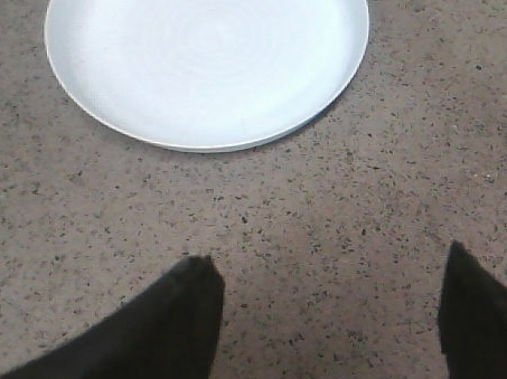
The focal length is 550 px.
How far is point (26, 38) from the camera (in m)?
0.33
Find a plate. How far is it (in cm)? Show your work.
Location: (196, 39)
Endpoints: (45, 40), (367, 40)
Size in the image = 367 - 45 = 322 px
True size ≈ 18.1 cm
Distance = focal length · true size / size in the image = 550 · 18.1 / 322 = 30.9 cm
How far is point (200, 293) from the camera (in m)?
0.11
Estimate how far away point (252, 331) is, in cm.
25.7
